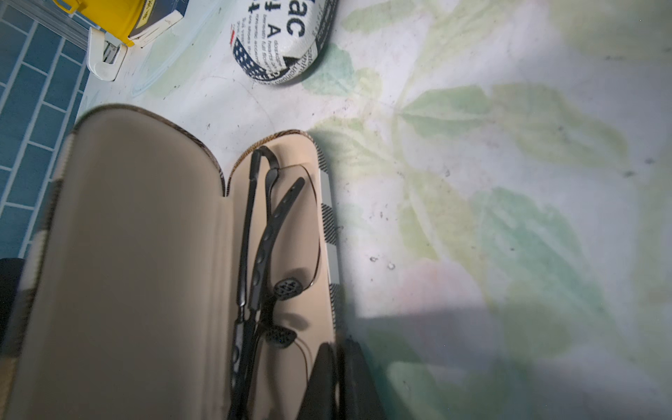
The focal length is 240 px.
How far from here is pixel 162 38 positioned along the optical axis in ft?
1.047

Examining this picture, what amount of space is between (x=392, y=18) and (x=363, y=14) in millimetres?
22

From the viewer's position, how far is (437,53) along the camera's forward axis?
11.1cm

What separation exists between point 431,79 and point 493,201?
60 mm

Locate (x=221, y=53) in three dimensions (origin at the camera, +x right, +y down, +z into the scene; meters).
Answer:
(-0.108, -0.142, 0.222)

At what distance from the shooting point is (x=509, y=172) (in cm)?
8.6

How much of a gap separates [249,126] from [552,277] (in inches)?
7.21

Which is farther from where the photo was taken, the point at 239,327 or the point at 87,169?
the point at 239,327

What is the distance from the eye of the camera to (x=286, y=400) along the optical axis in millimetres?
106

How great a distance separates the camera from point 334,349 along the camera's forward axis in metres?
0.091

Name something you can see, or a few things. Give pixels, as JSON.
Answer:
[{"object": "lid", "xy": [139, 254]}]

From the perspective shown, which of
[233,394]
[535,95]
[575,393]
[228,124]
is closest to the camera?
[575,393]

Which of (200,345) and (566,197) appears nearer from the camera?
(566,197)

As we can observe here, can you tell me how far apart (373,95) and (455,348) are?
0.112m

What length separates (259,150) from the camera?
0.135 m

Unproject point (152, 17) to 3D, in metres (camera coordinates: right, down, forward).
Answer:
(-0.254, -0.253, 0.324)

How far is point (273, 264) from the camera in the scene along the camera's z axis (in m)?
0.125

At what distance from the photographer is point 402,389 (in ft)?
0.287
